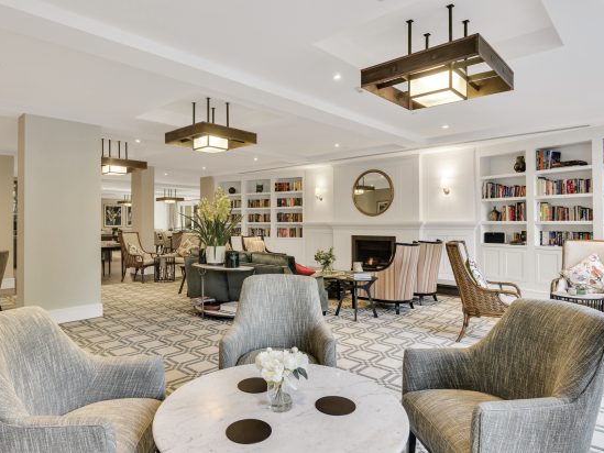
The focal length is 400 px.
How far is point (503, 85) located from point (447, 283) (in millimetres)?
4877

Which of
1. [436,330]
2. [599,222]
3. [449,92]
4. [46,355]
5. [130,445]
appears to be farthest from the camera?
[599,222]

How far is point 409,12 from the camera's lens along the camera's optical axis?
3042mm

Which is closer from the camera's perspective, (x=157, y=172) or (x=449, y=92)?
(x=449, y=92)

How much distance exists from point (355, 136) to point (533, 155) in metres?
2.85

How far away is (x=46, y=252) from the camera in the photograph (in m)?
4.91

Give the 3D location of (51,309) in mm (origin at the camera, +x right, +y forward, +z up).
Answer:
(-3238, 4952, -1070)

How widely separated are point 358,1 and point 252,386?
2.49 m

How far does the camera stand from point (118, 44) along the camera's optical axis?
2.99 metres

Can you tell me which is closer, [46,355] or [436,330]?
[46,355]

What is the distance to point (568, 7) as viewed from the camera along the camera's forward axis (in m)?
2.86

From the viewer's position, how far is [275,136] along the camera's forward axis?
6.99 meters

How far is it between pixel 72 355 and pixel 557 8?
3.69 meters

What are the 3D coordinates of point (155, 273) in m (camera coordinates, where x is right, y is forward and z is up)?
(-3.28, 8.73, -1.04)

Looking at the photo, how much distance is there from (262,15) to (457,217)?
586 centimetres

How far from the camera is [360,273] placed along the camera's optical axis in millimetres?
5612

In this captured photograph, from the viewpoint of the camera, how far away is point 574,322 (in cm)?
177

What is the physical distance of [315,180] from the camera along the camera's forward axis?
982cm

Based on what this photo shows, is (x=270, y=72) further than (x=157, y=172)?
No

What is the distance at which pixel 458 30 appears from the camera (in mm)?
3287

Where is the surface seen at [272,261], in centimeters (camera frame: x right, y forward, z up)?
(-41, 535, -47)

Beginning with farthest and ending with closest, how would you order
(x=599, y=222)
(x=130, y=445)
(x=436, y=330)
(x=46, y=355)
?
(x=599, y=222) → (x=436, y=330) → (x=46, y=355) → (x=130, y=445)

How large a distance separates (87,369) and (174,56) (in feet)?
8.58
